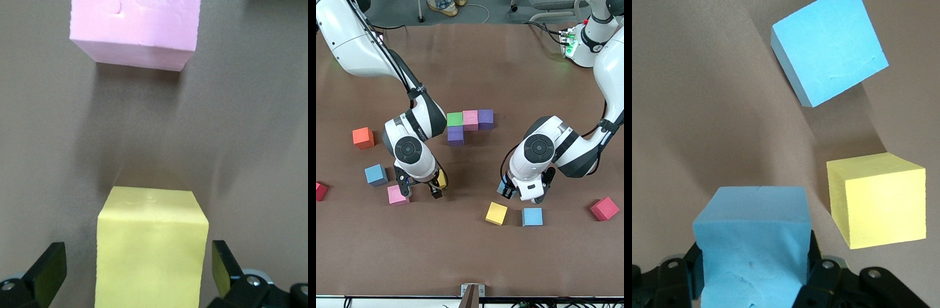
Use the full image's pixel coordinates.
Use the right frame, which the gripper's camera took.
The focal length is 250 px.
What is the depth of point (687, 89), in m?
0.226
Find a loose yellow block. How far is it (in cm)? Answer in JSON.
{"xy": [877, 199], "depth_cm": 19.0}
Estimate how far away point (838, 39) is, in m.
0.166
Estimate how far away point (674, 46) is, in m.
0.218
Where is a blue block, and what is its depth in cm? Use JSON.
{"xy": [829, 51], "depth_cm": 16.7}
